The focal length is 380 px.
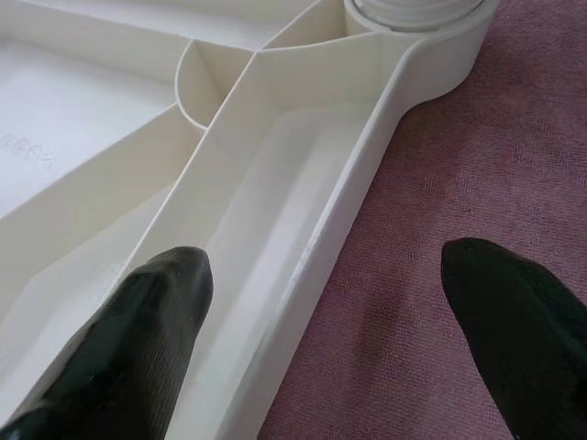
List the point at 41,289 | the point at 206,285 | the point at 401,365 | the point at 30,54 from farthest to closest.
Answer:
the point at 30,54 > the point at 41,289 > the point at 401,365 > the point at 206,285

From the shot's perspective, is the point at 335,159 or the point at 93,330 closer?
the point at 93,330

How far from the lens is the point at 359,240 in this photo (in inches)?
6.24

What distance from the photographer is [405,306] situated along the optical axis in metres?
0.142

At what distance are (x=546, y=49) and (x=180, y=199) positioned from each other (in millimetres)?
179

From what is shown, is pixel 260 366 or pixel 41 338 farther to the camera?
pixel 41 338

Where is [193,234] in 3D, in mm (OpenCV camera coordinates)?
(-44, 7, 157)

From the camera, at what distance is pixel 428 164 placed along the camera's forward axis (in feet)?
0.541

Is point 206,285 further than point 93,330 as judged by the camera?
Yes

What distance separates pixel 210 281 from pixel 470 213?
0.109m

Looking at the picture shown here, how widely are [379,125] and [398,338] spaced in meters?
0.078

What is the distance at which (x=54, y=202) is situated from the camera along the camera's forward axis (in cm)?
17.2

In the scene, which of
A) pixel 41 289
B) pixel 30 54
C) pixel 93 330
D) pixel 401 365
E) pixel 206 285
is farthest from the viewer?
pixel 30 54

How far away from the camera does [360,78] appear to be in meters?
0.162

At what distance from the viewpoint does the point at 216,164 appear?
0.162 metres

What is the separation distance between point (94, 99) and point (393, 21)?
0.619 ft

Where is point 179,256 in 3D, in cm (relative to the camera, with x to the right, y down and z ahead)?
(-2.8, 0.9, 8.8)

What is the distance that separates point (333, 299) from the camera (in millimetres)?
149

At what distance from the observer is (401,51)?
0.147 meters

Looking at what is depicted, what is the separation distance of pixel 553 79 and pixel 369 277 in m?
0.123

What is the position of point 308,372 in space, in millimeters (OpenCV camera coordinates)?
(4, 58, 140)

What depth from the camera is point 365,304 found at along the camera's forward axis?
0.145m
